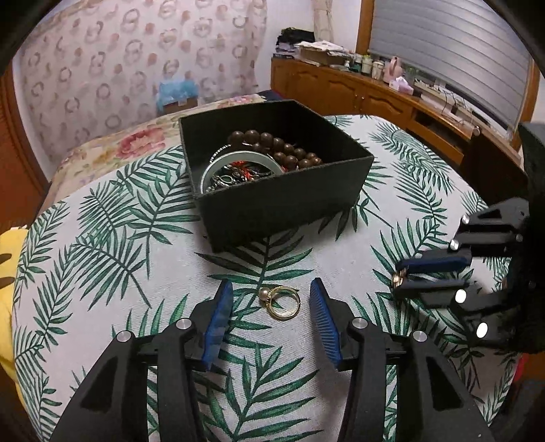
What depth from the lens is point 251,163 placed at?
0.584 feet

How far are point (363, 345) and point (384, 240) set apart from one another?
12.1 cm

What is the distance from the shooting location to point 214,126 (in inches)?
7.31

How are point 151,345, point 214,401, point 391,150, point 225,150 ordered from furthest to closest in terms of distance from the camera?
point 391,150, point 225,150, point 214,401, point 151,345

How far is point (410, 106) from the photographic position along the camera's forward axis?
858 mm

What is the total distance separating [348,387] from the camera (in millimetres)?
93

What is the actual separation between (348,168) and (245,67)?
6.924ft

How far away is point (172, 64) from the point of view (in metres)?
1.225

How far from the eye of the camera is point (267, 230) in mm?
150

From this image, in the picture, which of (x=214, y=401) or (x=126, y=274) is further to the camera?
(x=126, y=274)

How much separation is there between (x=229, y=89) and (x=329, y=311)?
7.057 feet

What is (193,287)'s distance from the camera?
0.129 m

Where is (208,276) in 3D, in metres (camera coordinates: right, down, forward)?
(-0.043, 0.030, 0.135)

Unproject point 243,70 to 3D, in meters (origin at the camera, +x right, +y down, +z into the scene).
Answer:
(-0.277, -1.547, 1.567)

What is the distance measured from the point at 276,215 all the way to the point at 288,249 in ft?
0.090

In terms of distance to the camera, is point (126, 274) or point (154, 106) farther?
point (154, 106)

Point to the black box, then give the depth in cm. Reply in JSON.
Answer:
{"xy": [279, 204], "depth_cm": 13.2}

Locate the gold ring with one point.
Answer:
(281, 301)

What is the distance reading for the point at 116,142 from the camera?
0.822m
